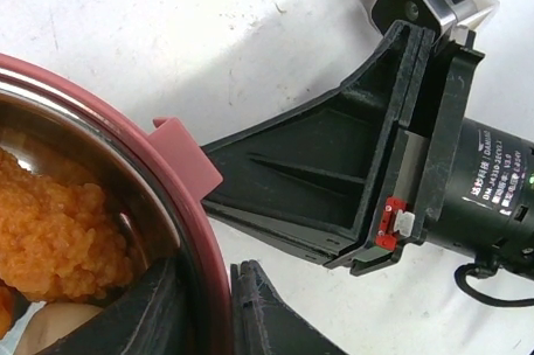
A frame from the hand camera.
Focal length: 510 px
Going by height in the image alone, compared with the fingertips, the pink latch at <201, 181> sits higher.
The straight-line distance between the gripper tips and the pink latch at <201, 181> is 0.026m.
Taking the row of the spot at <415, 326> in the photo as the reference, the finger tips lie above it.
